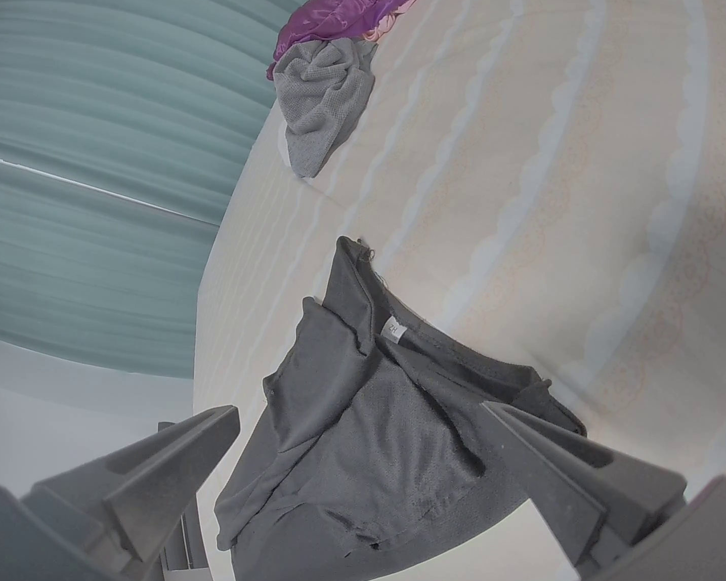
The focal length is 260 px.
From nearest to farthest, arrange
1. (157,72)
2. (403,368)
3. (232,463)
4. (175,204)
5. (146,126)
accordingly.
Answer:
(403,368), (232,463), (157,72), (146,126), (175,204)

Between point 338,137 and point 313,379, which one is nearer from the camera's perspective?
point 313,379

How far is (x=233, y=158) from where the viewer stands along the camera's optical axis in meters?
1.330

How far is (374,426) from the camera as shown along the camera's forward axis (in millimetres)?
165

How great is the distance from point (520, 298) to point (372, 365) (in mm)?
101

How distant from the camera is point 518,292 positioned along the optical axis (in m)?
0.127

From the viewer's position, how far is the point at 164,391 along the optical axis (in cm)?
192.2

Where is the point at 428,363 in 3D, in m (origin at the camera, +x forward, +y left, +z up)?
(0.150, -0.039, -0.043)

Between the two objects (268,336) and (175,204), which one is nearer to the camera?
(268,336)

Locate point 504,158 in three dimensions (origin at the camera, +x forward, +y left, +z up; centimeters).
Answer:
(14.4, -9.1, 8.3)

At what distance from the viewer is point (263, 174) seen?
65.5 centimetres

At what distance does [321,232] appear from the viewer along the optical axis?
30.5cm

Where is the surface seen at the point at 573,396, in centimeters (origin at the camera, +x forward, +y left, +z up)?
(9.5, -9.5, -4.8)

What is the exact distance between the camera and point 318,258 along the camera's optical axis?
298mm

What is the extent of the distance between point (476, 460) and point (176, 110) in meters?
1.737

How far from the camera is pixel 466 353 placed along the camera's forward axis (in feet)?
0.463

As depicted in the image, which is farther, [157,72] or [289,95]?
[157,72]

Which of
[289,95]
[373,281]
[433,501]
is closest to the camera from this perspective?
[433,501]

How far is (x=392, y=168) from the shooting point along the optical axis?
226 mm

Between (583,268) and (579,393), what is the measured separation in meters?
0.057

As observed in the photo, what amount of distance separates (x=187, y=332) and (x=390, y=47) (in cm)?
232.7

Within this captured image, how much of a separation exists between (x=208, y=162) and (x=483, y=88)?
63.05 inches

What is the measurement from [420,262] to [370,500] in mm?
169
